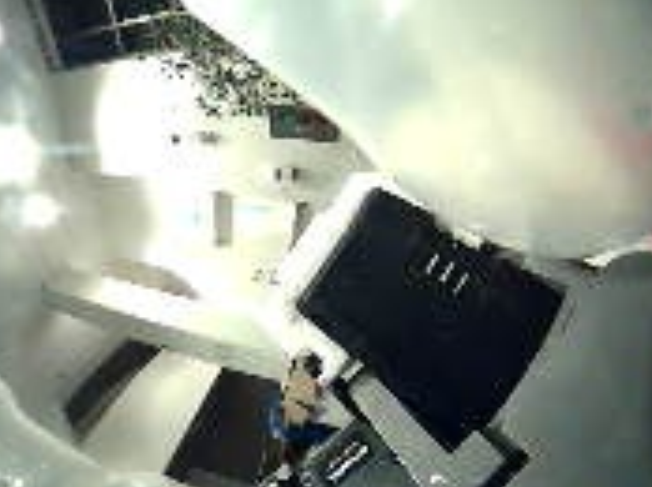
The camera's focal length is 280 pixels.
which one closer to camera, point (241, 327) or point (114, 234)?
A: point (114, 234)
B: point (241, 327)
B
Estimate the distance that separates point (114, 234) and point (211, 361).
A: 0.63 m
B: 0.98 m
C: 1.53 m
D: 2.38 m
D
Measure the straight-line distance from point (241, 327) to point (174, 421).
A: 1.72 m
B: 3.76 m
C: 0.79 m
A
what is distance of point (211, 361) to the camera
A: 10.59 m
B: 5.27 m
C: 2.63 m
C
For this image, determine the depth of point (65, 324).
A: 2.67 m
B: 1.08 m
C: 4.19 m
D: 1.70 m
A
So how far is point (110, 132) from point (65, 324)?
A: 2.71 m
B: 5.31 m
A
